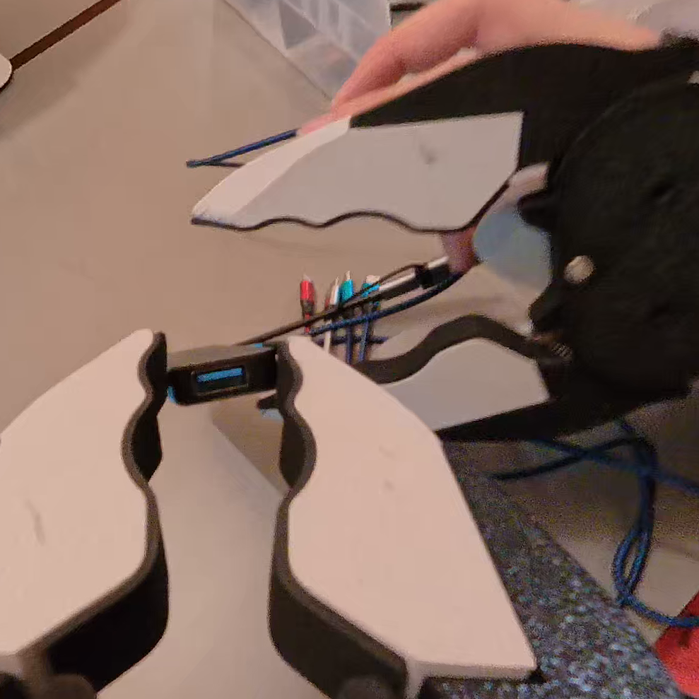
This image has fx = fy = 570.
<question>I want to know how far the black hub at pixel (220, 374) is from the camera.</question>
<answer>0.125 m</answer>
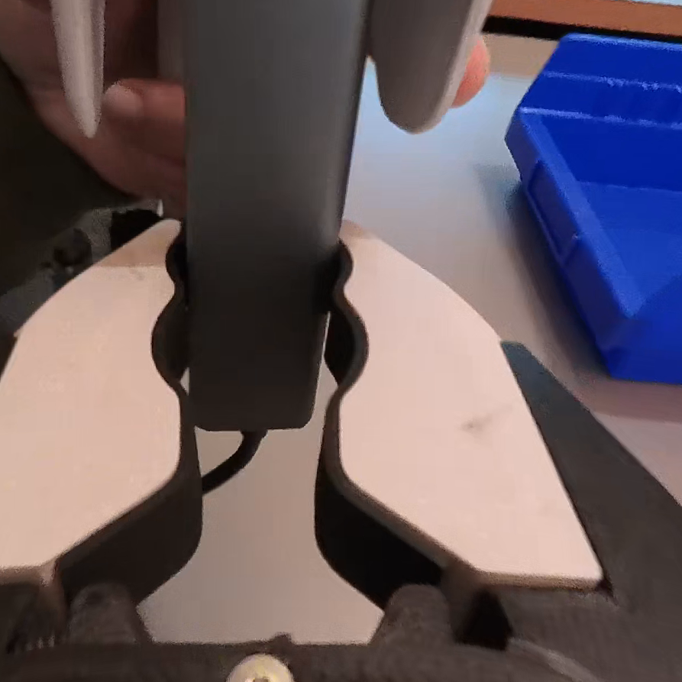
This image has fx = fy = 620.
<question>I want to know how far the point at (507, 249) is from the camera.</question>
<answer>0.406 m</answer>
